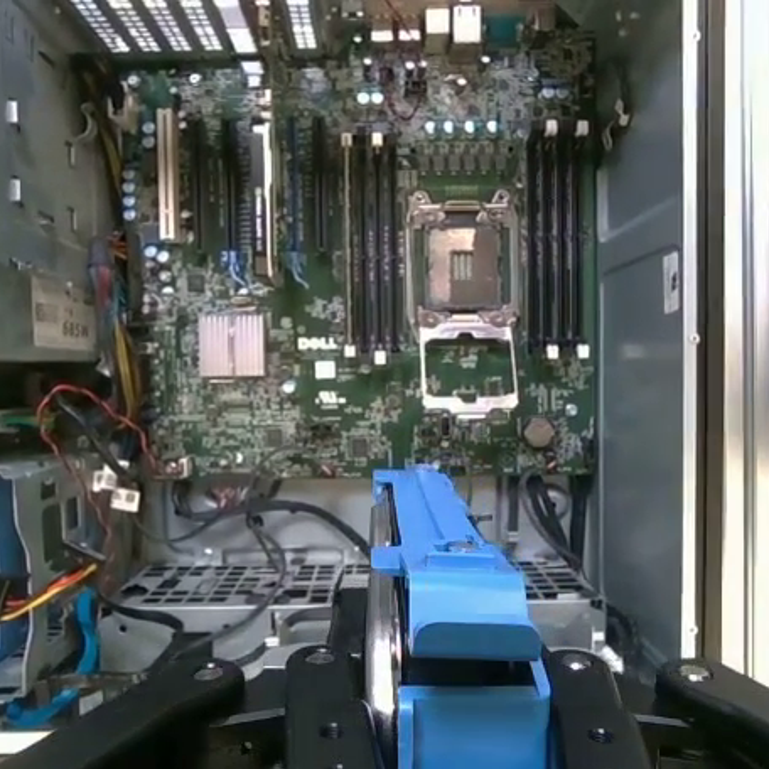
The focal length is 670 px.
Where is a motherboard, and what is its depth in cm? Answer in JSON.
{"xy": [358, 226], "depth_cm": 46.3}
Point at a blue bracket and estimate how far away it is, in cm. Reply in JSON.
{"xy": [466, 614], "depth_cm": 9.9}
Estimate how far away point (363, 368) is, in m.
0.47
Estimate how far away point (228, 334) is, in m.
0.46
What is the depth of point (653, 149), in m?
0.37
